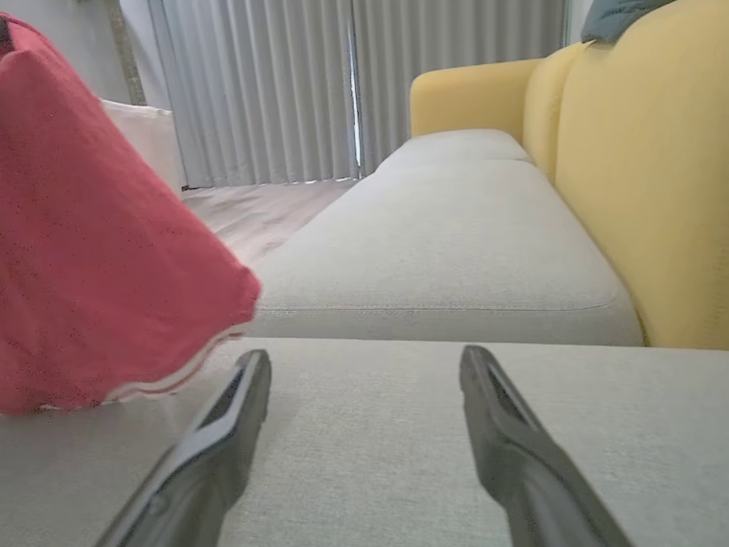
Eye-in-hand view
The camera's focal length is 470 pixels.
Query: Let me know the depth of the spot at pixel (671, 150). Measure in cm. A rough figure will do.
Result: roughly 54 centimeters
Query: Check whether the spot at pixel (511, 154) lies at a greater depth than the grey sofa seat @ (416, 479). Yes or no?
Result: yes
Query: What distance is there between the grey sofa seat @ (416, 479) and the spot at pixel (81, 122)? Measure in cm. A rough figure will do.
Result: roughly 26 centimeters
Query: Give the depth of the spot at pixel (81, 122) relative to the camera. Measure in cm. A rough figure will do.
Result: roughly 26 centimeters
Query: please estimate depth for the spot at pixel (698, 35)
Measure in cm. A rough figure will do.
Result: roughly 52 centimeters
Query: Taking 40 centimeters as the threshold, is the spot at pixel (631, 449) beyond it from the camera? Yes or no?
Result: no
